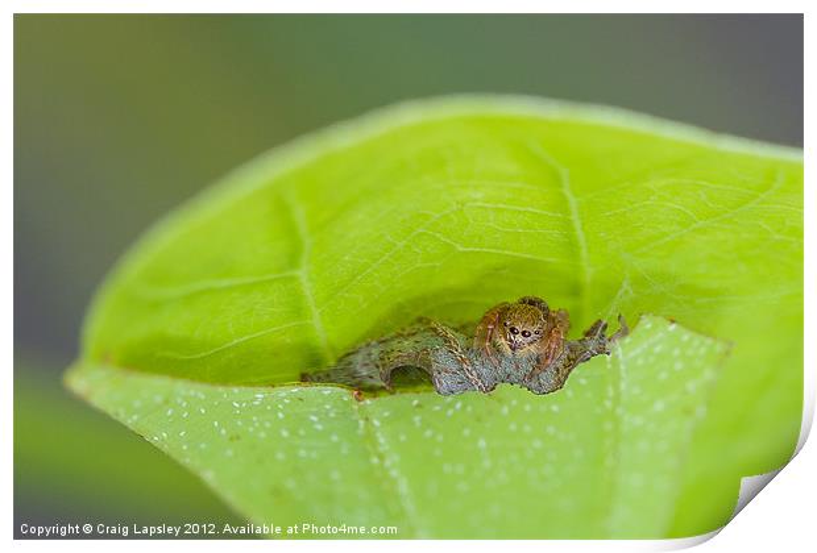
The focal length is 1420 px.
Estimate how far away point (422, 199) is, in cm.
5.3
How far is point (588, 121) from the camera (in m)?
0.050
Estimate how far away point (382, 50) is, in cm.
6.5
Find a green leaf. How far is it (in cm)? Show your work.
Pixel: (460, 261)
Edge pixels: (96, 303), (797, 277)
Apparent span = sqrt((797 - 96)**2 + (303 - 277)**2) = 701 px
Physical span ~ 2.7 cm
Distance = focal length * physical span / apparent span = 1420 * 2.7 / 701 = 5.5 cm
